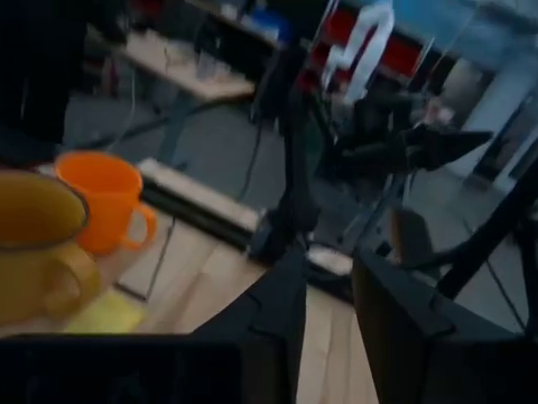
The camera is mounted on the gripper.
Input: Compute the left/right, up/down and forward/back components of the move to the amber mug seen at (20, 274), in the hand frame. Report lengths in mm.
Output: Left: 232 mm / down: 91 mm / forward: 149 mm.
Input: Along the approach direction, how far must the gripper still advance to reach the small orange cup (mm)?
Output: 329 mm.
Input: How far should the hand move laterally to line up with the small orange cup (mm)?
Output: Left: 254 mm.
